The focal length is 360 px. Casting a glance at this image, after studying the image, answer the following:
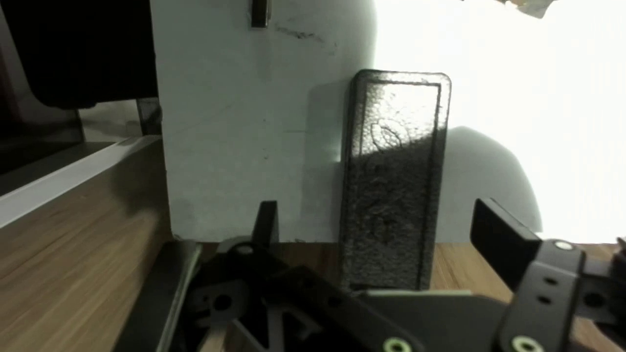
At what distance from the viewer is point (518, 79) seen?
20.5cm

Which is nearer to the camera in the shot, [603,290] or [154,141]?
[603,290]

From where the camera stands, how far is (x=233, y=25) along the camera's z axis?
221mm

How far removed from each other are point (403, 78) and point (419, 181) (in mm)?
55

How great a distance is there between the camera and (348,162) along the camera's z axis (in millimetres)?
201

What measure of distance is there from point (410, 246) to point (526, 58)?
0.124 meters

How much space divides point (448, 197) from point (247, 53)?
0.494ft

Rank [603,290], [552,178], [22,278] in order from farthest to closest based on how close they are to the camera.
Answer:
[22,278]
[552,178]
[603,290]

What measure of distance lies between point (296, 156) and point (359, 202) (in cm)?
5.4

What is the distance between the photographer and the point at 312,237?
8.95 inches

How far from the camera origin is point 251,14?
0.715ft

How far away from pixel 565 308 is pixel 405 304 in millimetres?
36

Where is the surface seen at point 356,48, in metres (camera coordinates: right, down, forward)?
(0.026, -0.077, 0.213)

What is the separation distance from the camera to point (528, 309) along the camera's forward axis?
0.081 meters

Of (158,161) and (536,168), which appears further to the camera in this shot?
(158,161)

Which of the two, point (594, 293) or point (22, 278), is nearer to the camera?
point (594, 293)

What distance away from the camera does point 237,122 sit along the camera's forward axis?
23.3cm

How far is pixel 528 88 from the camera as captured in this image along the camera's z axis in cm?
20.5

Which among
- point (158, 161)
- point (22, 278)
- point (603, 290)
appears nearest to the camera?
point (603, 290)

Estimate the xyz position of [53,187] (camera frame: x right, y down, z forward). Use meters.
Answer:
(-0.593, 0.026, 0.821)

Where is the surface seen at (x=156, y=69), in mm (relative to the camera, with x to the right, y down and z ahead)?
(-102, -71, 236)

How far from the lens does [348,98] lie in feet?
0.721

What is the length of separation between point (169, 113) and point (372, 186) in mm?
144
